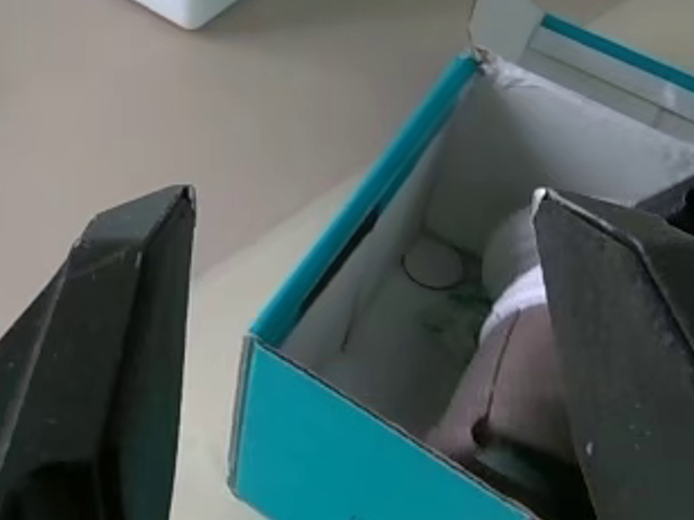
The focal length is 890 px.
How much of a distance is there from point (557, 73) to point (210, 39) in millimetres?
156

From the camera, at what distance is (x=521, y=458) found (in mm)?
200

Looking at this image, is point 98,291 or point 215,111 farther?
point 215,111

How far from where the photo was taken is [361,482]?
0.683ft

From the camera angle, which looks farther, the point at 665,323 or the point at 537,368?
the point at 537,368

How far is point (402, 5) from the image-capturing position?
1.339ft

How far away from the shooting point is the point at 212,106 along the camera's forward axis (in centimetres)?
36.2

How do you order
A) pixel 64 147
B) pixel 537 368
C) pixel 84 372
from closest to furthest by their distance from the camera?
pixel 84 372 < pixel 537 368 < pixel 64 147

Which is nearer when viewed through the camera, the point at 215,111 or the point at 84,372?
the point at 84,372

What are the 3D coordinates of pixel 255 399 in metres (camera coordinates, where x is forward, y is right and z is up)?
(0.206, -0.021, -0.032)

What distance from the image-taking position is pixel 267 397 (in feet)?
0.662

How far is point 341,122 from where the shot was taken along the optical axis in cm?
36.2

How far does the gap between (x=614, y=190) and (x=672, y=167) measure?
19 mm

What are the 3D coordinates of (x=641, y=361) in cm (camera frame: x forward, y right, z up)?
(7.8, 2.5, -0.8)

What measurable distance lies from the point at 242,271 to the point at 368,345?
0.055 m

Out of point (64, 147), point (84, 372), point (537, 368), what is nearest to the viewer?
point (84, 372)

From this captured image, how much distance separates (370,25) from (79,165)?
14.7 centimetres

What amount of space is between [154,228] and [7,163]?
0.925ft

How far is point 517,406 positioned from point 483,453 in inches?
0.52

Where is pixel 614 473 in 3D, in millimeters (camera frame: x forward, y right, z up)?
(85, 24, -20)

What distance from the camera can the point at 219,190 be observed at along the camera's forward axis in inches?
13.19

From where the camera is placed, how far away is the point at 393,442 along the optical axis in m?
0.185

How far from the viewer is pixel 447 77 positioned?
0.254 meters
